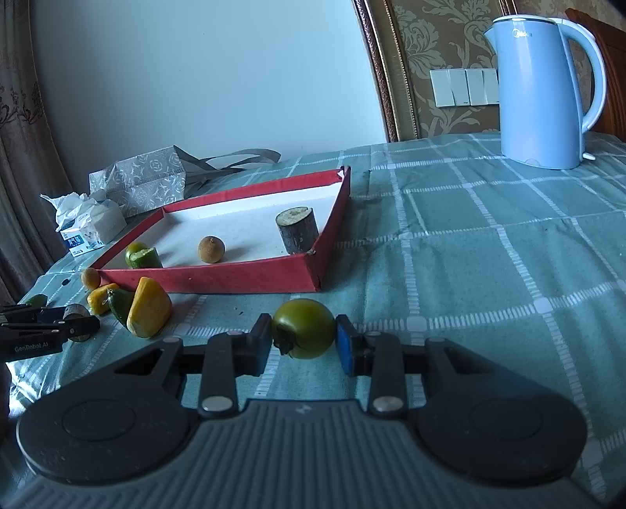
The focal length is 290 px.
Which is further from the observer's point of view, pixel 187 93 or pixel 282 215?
pixel 187 93

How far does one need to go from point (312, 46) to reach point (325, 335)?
731mm

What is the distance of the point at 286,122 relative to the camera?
0.730m

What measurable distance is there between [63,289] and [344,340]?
493 millimetres

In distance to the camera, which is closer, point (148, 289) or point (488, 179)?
point (148, 289)

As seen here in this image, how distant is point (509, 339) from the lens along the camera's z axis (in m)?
0.131

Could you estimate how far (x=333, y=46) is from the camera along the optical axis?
0.598 metres

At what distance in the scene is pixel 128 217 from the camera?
0.577 metres

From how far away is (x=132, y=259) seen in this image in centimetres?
27.8

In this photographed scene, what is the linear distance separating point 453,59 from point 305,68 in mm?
368

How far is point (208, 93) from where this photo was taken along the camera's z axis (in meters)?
0.717

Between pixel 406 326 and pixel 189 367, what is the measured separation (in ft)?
0.425

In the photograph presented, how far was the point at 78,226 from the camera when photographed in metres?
0.462

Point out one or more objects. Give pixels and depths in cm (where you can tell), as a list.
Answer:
- green tomato (304, 328): 12.6 cm
- blue kettle (542, 89)

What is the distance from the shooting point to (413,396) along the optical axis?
0.117m

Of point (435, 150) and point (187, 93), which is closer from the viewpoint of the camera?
point (435, 150)

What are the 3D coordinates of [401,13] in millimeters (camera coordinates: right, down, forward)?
(218, -518, 455)

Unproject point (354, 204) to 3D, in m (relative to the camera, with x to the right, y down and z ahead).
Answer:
(0.061, -0.052, 0.334)
